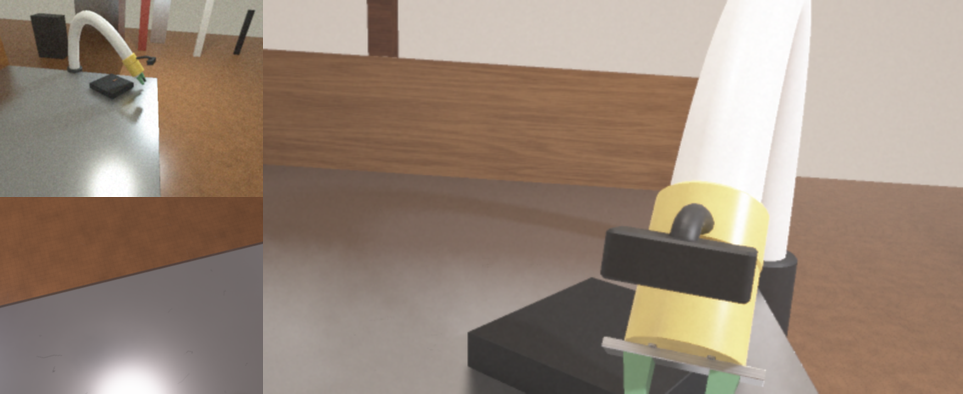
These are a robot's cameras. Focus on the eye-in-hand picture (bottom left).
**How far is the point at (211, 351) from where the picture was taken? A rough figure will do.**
Relative to the camera, the point at (211, 351) sits at a depth of 14 cm.

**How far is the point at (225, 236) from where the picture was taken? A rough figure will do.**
Relative to the camera, the point at (225, 236) sits at a depth of 87 cm.

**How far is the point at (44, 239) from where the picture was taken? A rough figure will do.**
Relative to the camera, the point at (44, 239) sits at a depth of 82 cm.

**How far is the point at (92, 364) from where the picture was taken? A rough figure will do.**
Relative to the camera, the point at (92, 364) sits at a depth of 13 cm.

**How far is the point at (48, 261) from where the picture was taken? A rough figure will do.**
Relative to the camera, the point at (48, 261) sits at a depth of 80 cm.

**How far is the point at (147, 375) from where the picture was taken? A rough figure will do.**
Relative to the camera, the point at (147, 375) sits at a depth of 14 cm.

